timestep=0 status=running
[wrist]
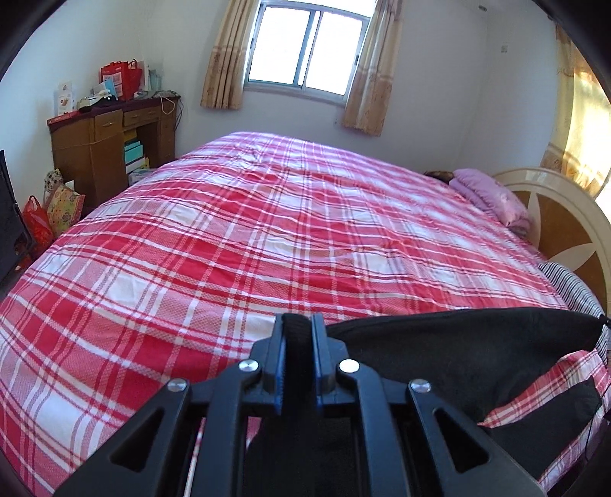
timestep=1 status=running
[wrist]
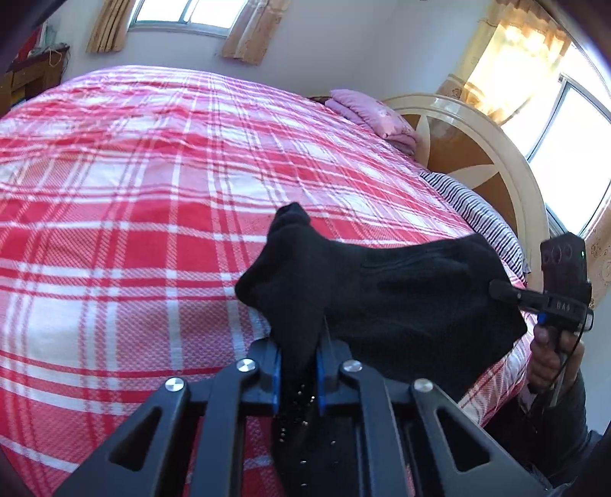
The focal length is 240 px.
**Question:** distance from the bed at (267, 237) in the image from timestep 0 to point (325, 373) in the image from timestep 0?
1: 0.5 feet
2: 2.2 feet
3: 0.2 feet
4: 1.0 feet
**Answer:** 4

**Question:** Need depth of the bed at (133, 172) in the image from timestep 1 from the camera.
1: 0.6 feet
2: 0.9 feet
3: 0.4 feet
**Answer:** 1

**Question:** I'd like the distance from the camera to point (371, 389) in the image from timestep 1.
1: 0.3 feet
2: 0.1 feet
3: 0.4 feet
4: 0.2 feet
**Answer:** 4

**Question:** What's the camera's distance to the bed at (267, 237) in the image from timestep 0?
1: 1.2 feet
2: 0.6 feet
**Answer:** 1

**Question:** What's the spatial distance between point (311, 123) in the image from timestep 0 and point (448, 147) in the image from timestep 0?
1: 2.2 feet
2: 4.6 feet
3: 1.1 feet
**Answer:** 2

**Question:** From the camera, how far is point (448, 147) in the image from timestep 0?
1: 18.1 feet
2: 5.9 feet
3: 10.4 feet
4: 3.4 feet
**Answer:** 2

